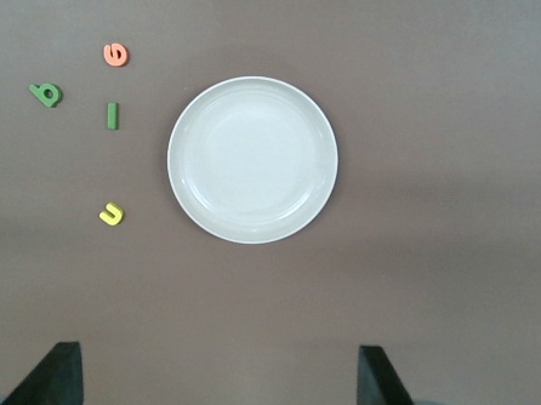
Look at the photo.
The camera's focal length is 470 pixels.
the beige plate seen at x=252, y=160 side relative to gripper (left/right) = right
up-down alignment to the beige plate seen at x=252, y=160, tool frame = up by 42 mm
